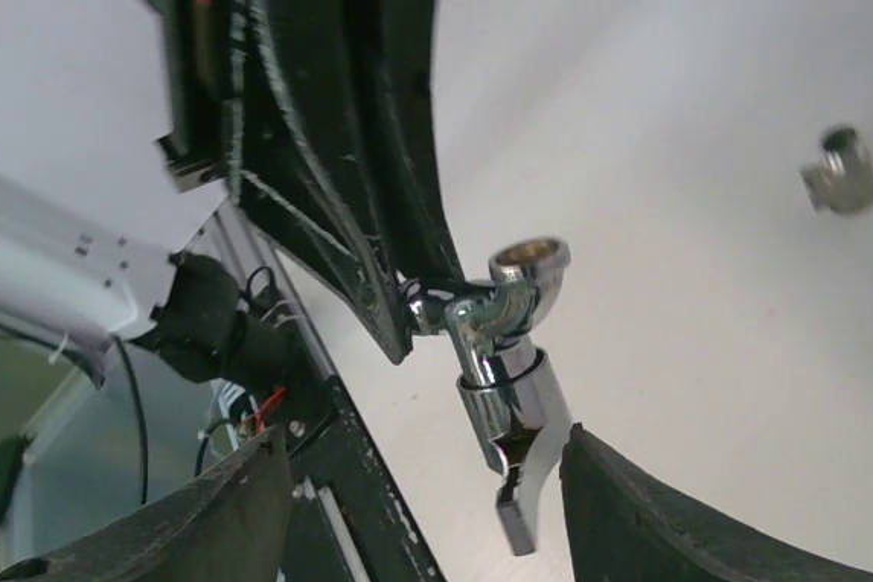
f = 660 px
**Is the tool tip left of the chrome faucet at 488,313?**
yes

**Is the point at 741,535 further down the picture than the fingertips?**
yes

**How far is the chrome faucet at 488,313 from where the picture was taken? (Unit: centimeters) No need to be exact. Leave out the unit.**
17

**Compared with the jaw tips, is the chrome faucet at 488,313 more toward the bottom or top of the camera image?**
top

